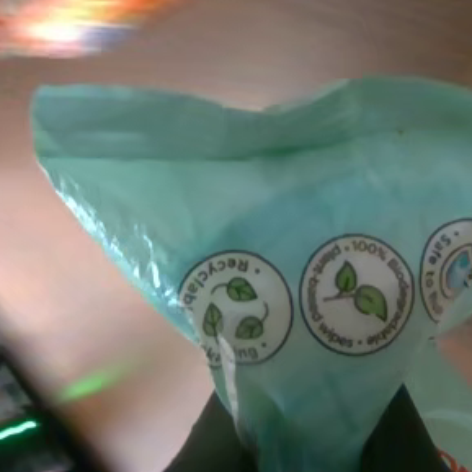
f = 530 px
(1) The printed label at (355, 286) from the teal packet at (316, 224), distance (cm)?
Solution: 0.9 centimetres
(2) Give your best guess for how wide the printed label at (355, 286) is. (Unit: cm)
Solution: 1.4 centimetres
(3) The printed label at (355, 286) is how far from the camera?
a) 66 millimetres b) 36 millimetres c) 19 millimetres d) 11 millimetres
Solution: a) 66 millimetres
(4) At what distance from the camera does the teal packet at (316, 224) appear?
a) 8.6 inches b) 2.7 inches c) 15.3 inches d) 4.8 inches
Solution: b) 2.7 inches
